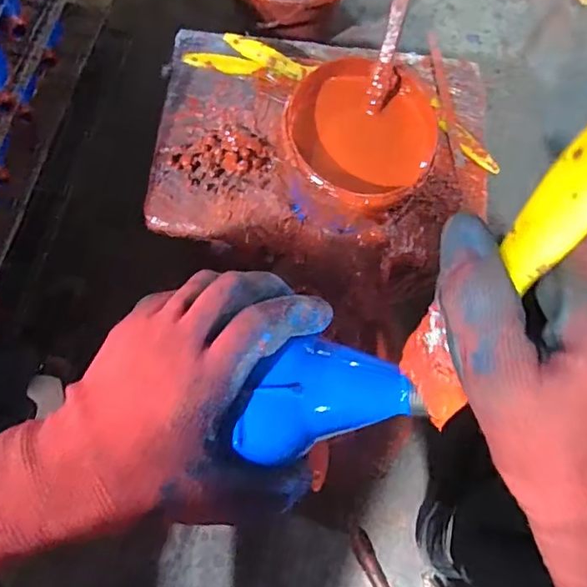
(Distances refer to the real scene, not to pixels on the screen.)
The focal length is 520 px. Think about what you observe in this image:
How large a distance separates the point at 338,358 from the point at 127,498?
0.354 feet

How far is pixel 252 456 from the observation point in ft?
0.814

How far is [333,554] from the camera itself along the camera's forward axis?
2.297ft

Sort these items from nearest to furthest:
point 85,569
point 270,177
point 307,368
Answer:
point 307,368 < point 270,177 < point 85,569

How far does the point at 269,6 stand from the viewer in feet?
2.246

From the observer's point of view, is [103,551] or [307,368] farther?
[103,551]

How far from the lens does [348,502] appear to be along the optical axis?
70.2cm

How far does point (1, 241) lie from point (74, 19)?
12.82 inches

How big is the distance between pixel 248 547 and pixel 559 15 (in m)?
0.986

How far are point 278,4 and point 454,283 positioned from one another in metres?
0.643

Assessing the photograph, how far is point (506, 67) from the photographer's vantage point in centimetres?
83.4

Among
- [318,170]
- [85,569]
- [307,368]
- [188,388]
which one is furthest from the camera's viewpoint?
[85,569]

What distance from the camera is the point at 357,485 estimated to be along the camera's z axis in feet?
2.298

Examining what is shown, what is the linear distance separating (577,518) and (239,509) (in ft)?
1.876

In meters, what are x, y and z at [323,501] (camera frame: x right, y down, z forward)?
(0.040, 0.269, 0.707)

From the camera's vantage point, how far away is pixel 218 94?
604mm

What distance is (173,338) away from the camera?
23.2 centimetres

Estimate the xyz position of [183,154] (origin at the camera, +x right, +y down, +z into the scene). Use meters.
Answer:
(-0.126, -0.160, 0.579)

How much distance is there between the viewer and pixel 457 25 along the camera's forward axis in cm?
85.2

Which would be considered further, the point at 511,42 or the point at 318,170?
the point at 511,42

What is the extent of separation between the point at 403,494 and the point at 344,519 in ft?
0.278

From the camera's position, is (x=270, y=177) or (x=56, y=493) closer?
(x=56, y=493)

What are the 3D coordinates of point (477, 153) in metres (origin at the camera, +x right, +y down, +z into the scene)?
(0.218, -0.167, 0.591)
